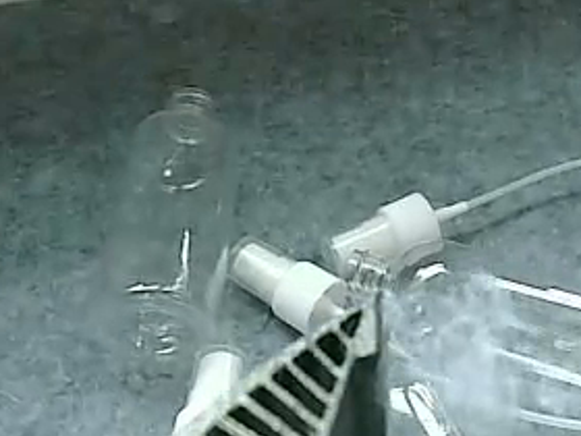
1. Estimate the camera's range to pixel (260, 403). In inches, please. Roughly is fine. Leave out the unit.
5
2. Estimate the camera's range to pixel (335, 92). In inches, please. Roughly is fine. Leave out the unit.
16
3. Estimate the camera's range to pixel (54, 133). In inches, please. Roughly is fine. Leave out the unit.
16
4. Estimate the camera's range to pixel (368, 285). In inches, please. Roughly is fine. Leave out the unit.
14
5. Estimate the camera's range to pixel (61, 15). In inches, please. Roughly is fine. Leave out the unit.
18
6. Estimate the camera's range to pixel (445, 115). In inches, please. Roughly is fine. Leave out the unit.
16
